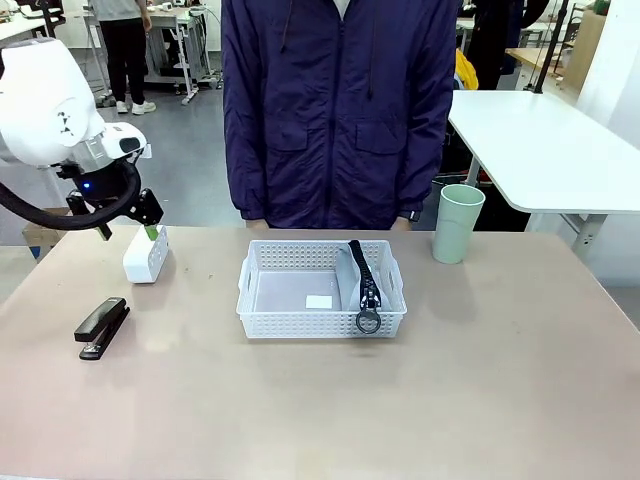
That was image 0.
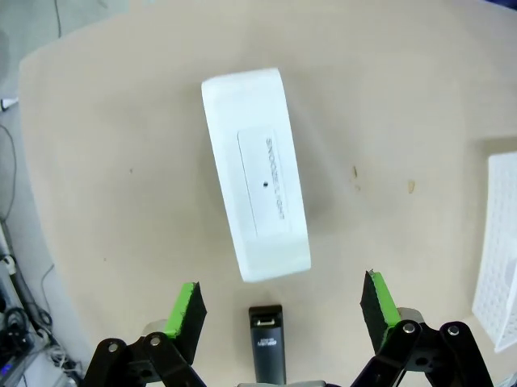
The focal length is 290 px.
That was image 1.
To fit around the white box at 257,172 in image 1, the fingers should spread 46mm.
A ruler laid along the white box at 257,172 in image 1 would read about 129mm.
